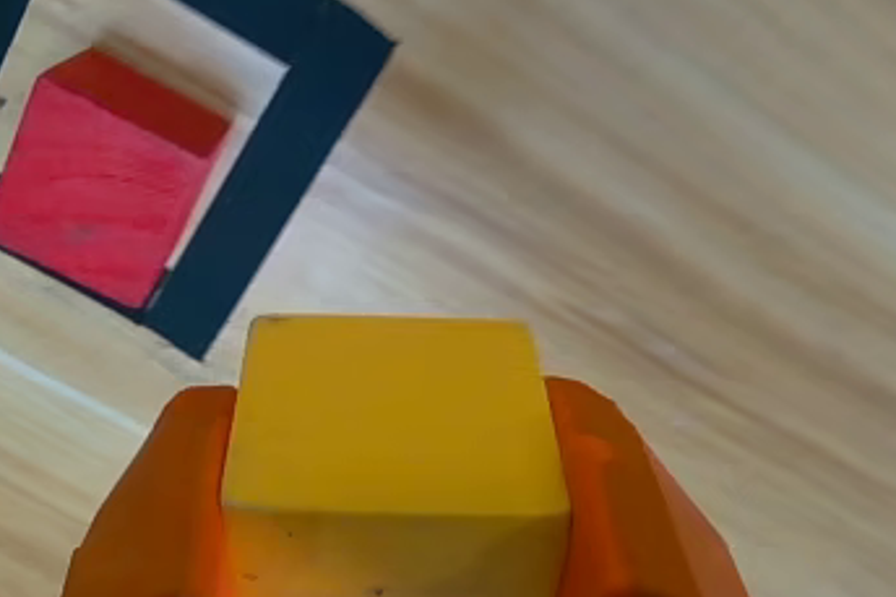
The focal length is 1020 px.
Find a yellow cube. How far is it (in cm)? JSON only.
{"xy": [389, 494], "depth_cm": 12.0}
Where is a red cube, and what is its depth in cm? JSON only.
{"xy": [113, 155], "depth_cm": 22.0}
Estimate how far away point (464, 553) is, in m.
0.121
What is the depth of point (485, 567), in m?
0.122
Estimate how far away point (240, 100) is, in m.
0.255
